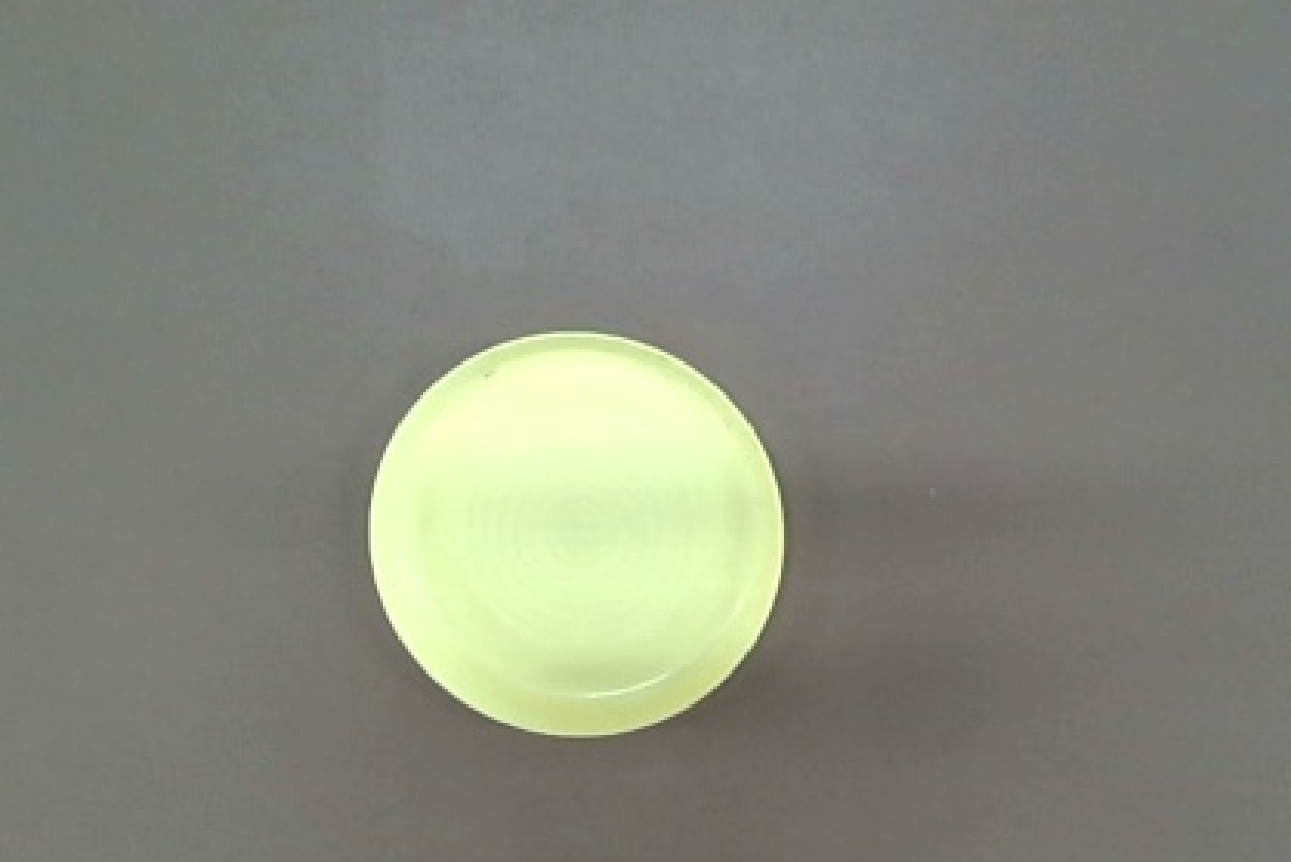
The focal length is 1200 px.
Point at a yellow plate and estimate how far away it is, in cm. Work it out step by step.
Pixel: (576, 523)
Edges: (369, 536), (782, 536)
Apparent size = 782 - 369 = 413 px
Actual size: about 18.7 cm
Distance = focal length * actual size / apparent size = 1200 * 18.7 / 413 = 54.3 cm
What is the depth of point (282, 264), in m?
0.526
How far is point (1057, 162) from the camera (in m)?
0.524
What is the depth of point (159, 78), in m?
0.508
